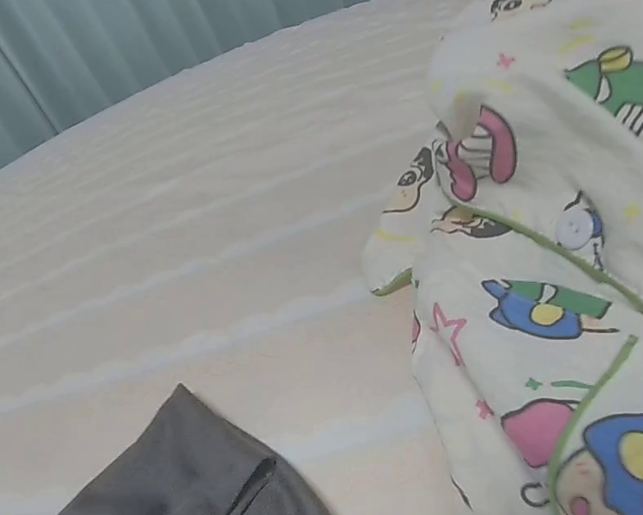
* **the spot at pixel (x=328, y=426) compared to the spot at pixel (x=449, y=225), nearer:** spot at pixel (x=328, y=426)
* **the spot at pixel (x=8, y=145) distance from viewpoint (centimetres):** 120.1
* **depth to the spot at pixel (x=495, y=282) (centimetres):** 17.4
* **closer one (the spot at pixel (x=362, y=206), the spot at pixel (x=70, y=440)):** spot at pixel (x=70, y=440)
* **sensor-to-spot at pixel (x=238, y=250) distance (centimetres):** 27.9
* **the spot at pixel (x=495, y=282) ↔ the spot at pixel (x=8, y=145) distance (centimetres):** 156.2
